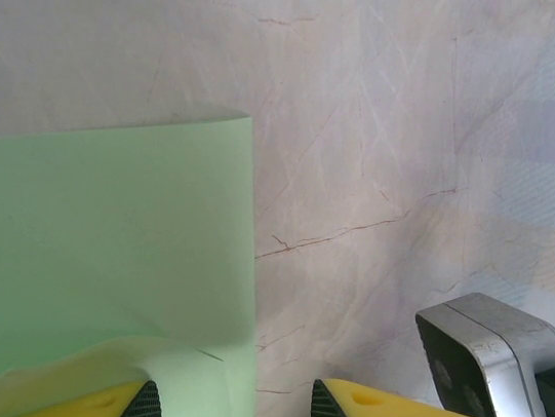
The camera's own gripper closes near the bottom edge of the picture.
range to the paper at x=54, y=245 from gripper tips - 52 mm
